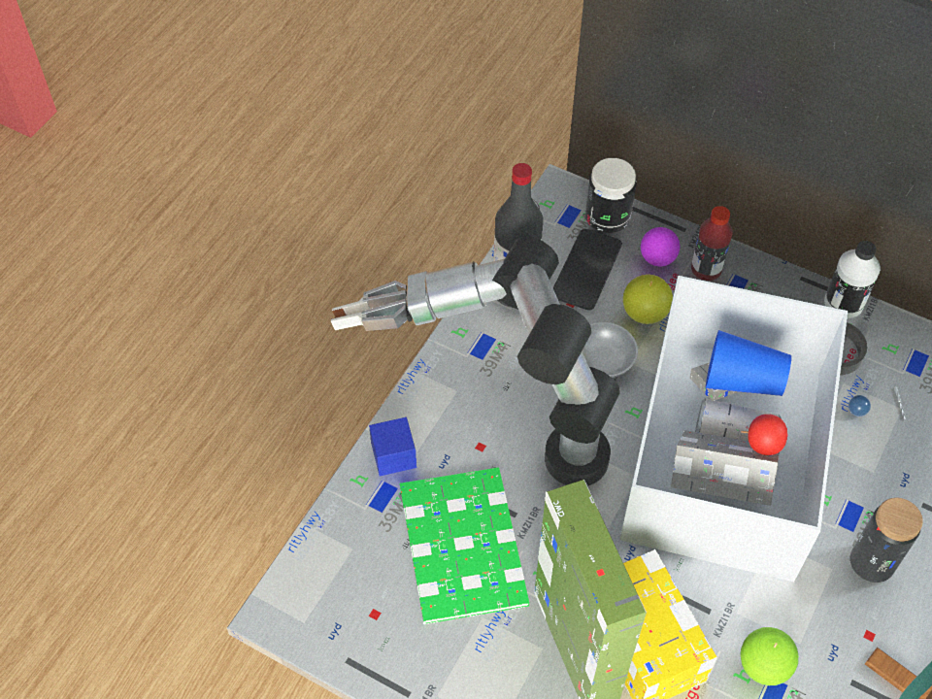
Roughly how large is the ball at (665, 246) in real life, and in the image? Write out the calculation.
True size ~ 6.5 cm
Opposite edges: (641, 246), (680, 246)
Apparent size = 680 - 641 = 39 px
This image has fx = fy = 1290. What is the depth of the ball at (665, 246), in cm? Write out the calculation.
Distance from the camera = focal length * true size / apparent size = 1290 * 6.5 / 39 = 215.0 cm
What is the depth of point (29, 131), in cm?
325.2
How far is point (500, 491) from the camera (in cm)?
196.9
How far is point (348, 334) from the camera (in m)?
2.938
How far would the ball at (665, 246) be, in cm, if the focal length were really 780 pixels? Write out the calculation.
Distance from the camera = focal length * true size / apparent size = 780 * 6.5 / 39 = 130.0 cm
